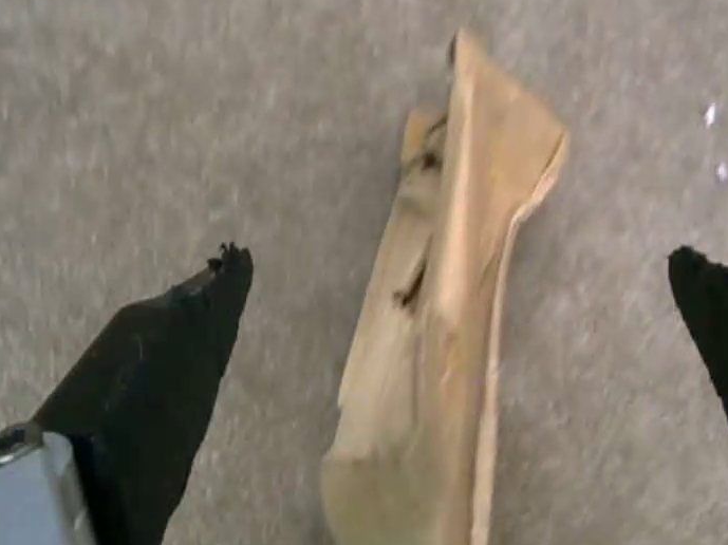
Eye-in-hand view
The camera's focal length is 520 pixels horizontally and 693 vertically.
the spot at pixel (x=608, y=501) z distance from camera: 22.2 centimetres
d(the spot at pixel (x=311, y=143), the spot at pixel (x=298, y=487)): 11.2 centimetres
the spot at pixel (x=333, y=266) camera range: 22.5 centimetres
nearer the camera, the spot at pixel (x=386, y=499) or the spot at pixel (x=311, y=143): the spot at pixel (x=386, y=499)
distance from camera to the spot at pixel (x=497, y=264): 19.7 centimetres
